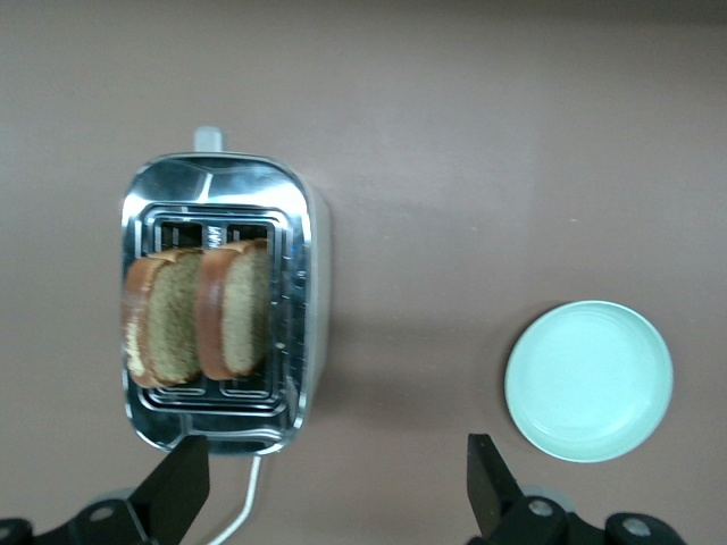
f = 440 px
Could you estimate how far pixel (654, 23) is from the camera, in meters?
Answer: Looks like 0.508 m.
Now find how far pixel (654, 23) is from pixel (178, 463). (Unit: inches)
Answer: It's about 25.5 in.
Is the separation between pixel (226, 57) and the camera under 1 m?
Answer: Yep
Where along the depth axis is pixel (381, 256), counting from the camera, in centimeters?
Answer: Around 53.0 cm.
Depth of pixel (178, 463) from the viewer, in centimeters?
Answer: Around 12.8 cm.
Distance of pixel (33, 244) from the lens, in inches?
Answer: 20.7 in.
